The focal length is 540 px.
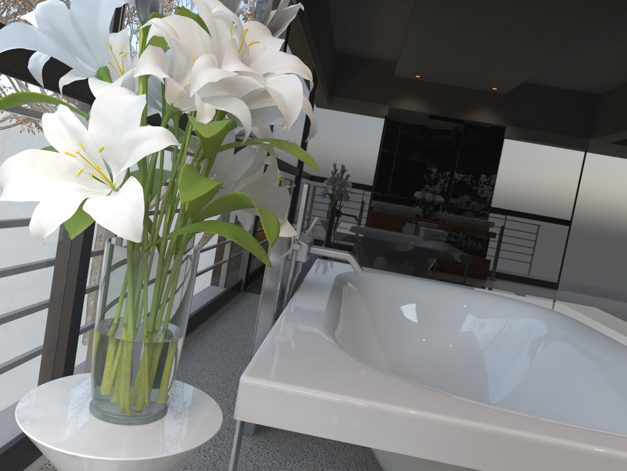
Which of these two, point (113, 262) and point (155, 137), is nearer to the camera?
point (155, 137)

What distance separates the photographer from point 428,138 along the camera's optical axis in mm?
4012

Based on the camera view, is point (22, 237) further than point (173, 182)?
Yes

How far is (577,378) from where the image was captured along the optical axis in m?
2.06

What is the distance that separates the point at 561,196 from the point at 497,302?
1666 millimetres

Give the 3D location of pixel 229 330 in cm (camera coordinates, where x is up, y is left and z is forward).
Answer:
(-57, 47, 308)

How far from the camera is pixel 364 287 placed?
2617 millimetres

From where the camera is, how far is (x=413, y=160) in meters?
4.03

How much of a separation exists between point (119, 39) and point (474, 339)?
229cm

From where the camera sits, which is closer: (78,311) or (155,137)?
(155,137)

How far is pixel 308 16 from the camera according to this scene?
4.03m

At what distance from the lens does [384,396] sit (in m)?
1.04

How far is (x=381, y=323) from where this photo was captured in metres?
2.63

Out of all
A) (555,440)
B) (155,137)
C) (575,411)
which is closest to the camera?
(155,137)

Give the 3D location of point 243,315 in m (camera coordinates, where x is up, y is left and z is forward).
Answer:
(-0.55, 0.45, 3.47)

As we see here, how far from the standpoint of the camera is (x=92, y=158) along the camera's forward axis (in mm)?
689

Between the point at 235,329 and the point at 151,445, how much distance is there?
240 cm

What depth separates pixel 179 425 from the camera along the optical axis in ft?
2.73

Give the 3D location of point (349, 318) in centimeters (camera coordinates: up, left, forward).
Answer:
(-35, -15, 216)

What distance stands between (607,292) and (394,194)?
1.71 meters

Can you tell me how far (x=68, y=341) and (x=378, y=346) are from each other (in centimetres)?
145

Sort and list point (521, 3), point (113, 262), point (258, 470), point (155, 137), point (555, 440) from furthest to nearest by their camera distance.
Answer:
point (521, 3)
point (258, 470)
point (555, 440)
point (113, 262)
point (155, 137)

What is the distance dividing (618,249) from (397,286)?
2.18m
